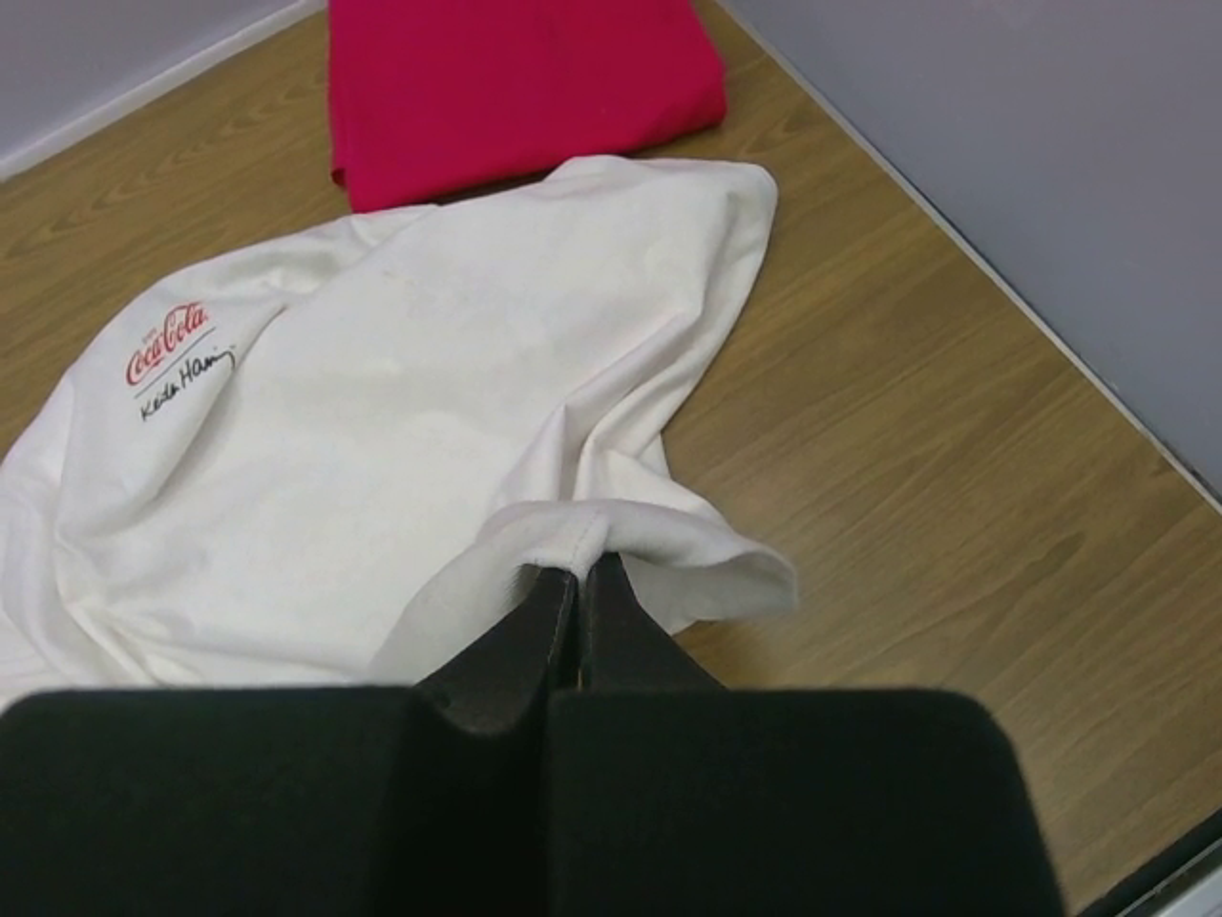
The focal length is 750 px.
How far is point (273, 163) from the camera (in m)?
0.498
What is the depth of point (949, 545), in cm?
36.9
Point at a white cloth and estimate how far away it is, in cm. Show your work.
Location: (298, 472)
Edges: (17, 446), (674, 409)
Size in the image = sqrt((674 - 17)^2 + (446 - 409)^2) = 658 px
Real size ≈ 36.9 cm
Distance from the camera = focal length * real size / size in the image = 750 * 36.9 / 658 = 42.1 cm
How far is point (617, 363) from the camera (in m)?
0.411
